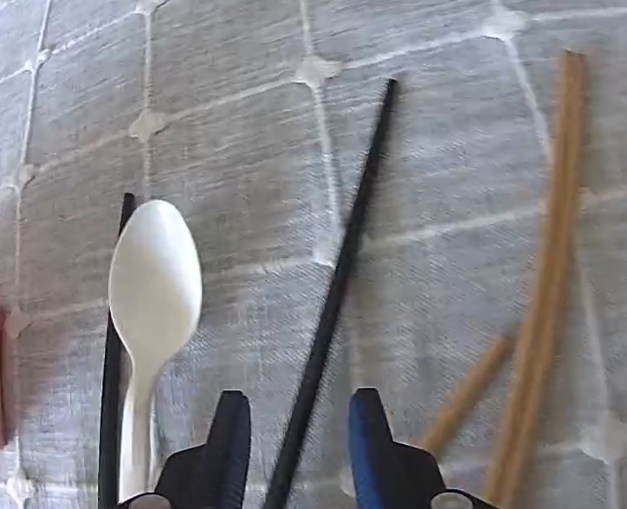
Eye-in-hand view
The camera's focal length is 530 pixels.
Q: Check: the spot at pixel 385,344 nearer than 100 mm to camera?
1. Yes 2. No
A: 2.
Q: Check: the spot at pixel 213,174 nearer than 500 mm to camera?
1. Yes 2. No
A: 1.
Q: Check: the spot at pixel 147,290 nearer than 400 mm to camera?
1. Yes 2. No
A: 1.
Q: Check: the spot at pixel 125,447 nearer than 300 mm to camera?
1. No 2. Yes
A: 2.
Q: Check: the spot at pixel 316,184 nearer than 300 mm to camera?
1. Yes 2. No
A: 1.
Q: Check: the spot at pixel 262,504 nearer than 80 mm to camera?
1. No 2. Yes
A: 1.
